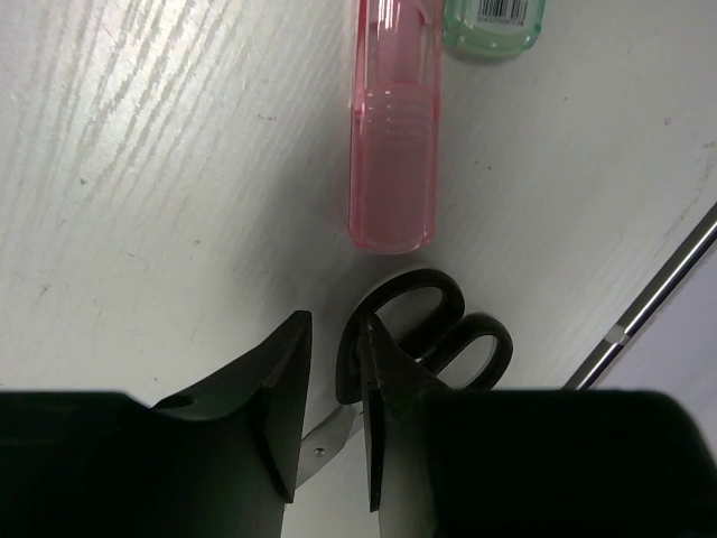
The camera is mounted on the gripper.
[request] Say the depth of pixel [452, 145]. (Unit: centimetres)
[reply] The camera is 13.8 cm from pixel [452, 145].
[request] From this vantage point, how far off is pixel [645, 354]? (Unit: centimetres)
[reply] Maybe 18.7 cm.
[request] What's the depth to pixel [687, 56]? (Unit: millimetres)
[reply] Maybe 138 mm.
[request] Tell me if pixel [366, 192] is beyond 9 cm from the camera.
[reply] Yes.
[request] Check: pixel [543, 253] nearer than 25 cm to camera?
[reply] Yes.
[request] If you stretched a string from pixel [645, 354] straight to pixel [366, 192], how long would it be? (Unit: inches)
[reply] It's about 5.8 in.
